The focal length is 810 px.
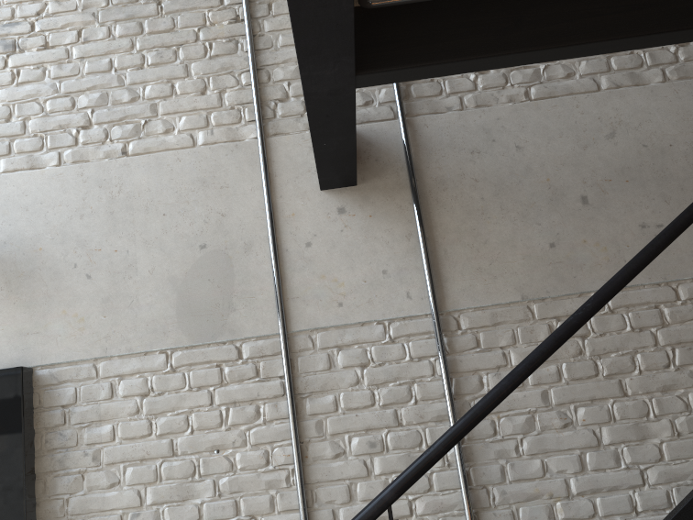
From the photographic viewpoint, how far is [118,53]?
331 cm

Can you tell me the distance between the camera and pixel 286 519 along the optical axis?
2.95m

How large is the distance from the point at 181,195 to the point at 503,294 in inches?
51.1

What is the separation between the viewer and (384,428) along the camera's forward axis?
9.88ft

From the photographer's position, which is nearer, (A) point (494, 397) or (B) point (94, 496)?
(A) point (494, 397)

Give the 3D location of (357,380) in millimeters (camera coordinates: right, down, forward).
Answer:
(37, 437, 3037)

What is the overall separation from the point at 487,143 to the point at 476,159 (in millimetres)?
79

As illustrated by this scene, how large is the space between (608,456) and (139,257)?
1864 mm

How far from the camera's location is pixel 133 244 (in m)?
3.15

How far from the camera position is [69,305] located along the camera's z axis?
3.10 m

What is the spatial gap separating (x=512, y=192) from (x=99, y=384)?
5.68 ft

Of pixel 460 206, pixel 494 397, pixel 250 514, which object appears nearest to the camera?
pixel 494 397

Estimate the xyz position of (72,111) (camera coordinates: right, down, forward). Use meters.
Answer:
(-1.13, -0.61, 3.27)

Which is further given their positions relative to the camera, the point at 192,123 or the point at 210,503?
the point at 192,123

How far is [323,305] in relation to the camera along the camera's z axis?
309 centimetres

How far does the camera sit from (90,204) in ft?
10.4

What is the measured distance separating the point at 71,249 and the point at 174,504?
103 cm

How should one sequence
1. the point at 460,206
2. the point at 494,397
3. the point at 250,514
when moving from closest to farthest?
the point at 494,397, the point at 250,514, the point at 460,206

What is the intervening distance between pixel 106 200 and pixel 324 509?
4.69 feet

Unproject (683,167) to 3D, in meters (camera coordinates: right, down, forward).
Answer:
(1.30, -0.36, 3.17)

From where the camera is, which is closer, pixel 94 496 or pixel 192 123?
pixel 94 496

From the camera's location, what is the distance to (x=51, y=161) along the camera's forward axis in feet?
10.6

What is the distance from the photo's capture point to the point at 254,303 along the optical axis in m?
3.09
